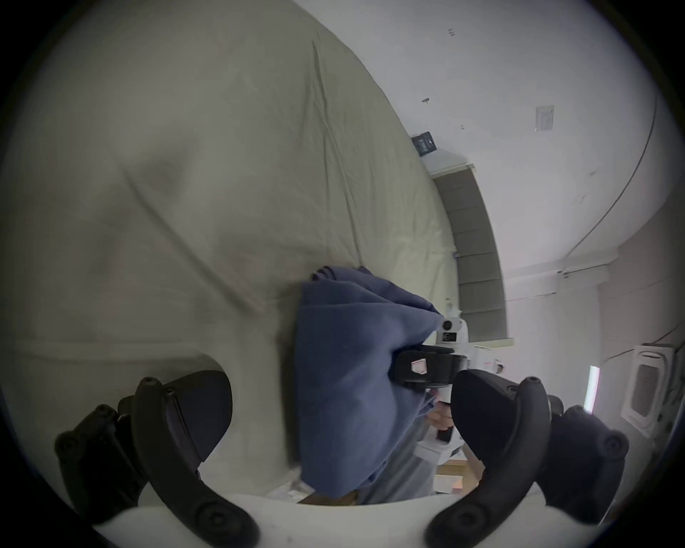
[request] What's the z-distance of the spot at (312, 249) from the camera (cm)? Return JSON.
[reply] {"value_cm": 15.0}
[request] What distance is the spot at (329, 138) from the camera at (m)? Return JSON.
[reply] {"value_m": 0.188}
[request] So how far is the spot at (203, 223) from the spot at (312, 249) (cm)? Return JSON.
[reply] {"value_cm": 8.2}
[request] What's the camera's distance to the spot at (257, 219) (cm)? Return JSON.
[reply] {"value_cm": 11.0}
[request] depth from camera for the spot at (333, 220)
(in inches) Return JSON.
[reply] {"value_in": 7.0}
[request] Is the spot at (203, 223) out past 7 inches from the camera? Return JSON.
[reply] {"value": false}
